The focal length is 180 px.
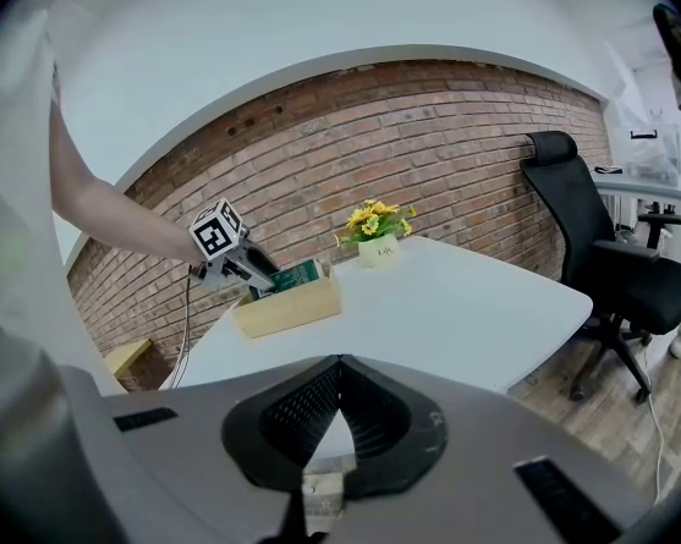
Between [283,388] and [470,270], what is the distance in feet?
1.248

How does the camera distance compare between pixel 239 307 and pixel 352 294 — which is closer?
pixel 239 307

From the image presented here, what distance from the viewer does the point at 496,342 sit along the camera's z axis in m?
0.169

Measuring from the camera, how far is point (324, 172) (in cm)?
60.7

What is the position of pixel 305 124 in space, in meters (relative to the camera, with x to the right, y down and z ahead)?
(-0.126, -0.527, 0.550)

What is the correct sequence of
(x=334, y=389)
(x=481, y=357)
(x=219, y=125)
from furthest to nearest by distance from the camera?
(x=219, y=125) → (x=481, y=357) → (x=334, y=389)

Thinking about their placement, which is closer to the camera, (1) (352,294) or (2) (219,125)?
(1) (352,294)

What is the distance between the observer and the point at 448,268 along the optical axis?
0.366m

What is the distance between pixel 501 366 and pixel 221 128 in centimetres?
96.9

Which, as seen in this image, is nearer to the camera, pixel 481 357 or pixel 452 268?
pixel 481 357

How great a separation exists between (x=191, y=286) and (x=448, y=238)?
1135 millimetres

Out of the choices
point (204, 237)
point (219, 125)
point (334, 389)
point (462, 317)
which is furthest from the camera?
point (219, 125)

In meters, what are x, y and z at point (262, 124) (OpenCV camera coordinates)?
(-0.285, -0.538, 0.537)

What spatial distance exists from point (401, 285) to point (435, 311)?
117 millimetres

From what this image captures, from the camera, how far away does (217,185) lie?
59.0 cm

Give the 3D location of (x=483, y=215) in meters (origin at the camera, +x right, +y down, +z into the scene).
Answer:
(0.629, -0.247, 0.677)

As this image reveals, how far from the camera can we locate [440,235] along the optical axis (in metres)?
0.694

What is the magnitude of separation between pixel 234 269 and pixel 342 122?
61.3cm

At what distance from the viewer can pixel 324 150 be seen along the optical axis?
1.915 feet

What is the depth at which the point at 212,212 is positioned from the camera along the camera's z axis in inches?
10.28

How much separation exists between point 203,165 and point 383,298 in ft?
2.618

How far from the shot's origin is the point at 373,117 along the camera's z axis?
21.76 inches

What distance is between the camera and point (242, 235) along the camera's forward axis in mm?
337
